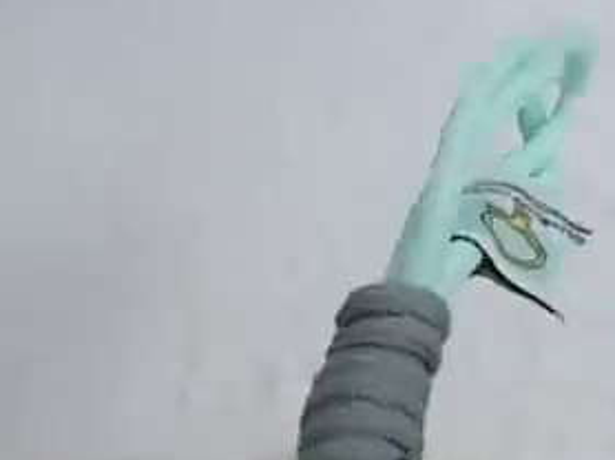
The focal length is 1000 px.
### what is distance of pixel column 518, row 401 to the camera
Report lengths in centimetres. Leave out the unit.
29.9

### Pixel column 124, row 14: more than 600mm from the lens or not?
No

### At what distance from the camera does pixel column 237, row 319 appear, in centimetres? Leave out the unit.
30.7

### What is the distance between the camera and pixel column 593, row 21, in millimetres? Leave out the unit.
318

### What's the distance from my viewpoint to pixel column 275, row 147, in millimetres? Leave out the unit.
315

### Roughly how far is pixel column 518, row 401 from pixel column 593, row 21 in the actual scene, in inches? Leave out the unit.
4.8

